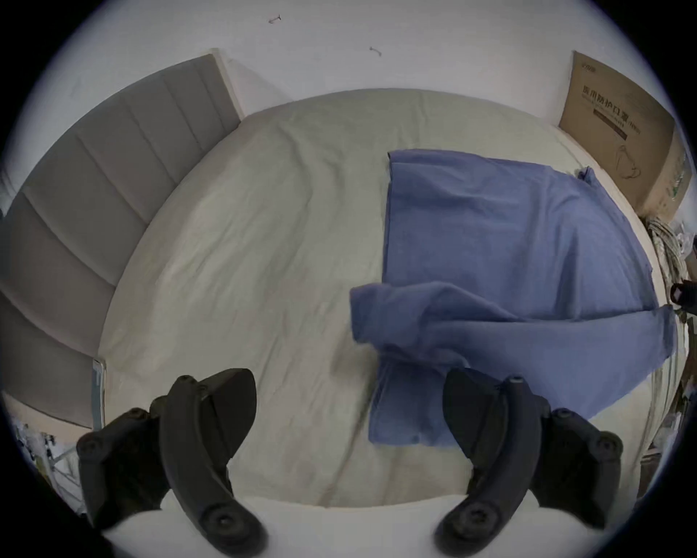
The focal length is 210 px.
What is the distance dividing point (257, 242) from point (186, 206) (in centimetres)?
25.2

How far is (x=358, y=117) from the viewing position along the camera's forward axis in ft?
1.205

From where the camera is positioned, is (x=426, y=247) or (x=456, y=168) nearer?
(x=426, y=247)

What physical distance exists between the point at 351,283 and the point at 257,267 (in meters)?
0.099

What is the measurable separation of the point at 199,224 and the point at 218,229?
57mm

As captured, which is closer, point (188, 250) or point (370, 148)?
point (188, 250)

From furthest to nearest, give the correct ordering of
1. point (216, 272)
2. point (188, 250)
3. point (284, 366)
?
point (188, 250) > point (216, 272) > point (284, 366)

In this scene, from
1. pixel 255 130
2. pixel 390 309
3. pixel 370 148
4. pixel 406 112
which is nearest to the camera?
pixel 390 309

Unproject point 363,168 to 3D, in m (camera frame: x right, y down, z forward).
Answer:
(0.019, -0.151, 0.253)

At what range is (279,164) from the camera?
296 millimetres

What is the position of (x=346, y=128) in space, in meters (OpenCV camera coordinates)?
(-0.005, -0.300, 0.338)

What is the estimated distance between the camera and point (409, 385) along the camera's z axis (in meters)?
0.122

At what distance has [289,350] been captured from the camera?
0.153 metres

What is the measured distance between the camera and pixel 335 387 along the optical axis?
13.6cm

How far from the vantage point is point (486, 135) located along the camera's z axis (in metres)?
0.295

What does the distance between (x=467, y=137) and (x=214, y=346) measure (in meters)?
0.497

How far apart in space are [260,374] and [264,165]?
0.328 metres

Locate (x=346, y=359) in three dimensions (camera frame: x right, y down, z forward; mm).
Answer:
(-2, 58, 145)

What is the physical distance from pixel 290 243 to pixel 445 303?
155 mm

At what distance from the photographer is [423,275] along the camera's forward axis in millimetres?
162

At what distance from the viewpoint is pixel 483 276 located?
15.2cm

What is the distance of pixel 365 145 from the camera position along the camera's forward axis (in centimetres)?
28.9

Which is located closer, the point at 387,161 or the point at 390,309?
the point at 390,309
